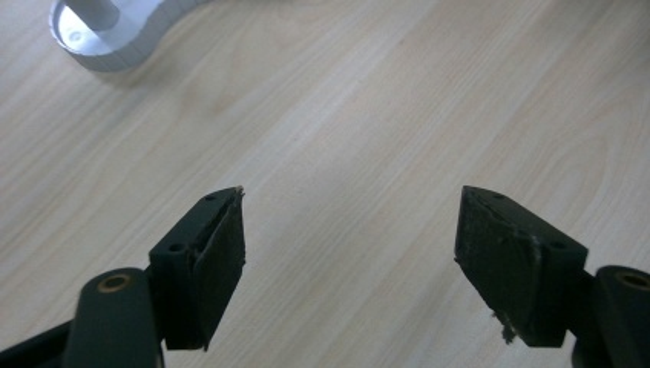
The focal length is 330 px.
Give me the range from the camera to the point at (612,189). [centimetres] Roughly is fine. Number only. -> 18
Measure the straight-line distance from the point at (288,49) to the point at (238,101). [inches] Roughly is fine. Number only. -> 2
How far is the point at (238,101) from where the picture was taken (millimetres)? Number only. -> 198
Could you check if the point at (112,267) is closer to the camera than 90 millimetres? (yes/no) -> No
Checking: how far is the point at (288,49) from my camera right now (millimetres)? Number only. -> 206
